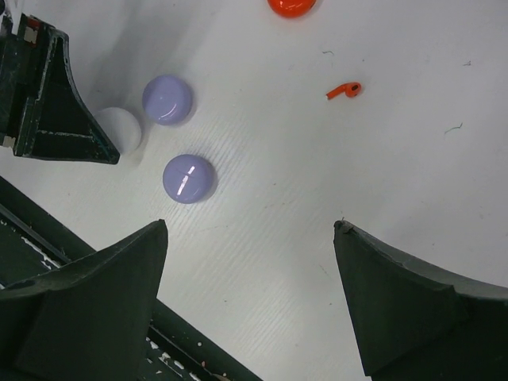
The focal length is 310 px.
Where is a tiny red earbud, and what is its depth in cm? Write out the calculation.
Position in the image: (344, 90)
Endpoints: (327, 92), (361, 88)
Size in pixels = √((361 − 327)² + (92 − 88)²) = 34 px
Actual size ≈ 3.1 cm
Distance from the camera = focal length × actual size / size in pixels = 310 × 3.1 / 34 = 28.3 cm
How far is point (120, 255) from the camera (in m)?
0.10
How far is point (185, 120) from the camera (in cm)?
32.0
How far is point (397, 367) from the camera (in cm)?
8.6
